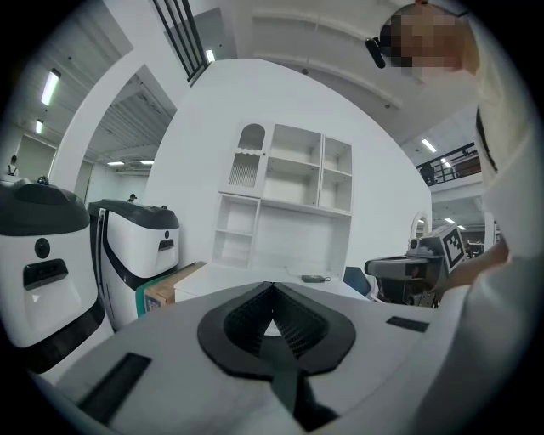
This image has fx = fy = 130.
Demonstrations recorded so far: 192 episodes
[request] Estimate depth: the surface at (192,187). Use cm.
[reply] 109.7 cm.
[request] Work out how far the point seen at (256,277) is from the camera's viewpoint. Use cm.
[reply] 75.9 cm.
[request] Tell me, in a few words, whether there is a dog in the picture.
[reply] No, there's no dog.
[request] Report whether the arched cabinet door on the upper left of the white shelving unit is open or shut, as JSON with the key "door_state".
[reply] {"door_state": "shut"}
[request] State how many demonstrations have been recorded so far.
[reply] So far, 192 episodes have been recorded.
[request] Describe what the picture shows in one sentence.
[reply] A fisheye view from a gripper shows a white shelving unit against a white wall, with black-and-white machines on the left and a person with a blurred face on the right.
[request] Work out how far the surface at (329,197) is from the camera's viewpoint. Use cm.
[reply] 115.3 cm.
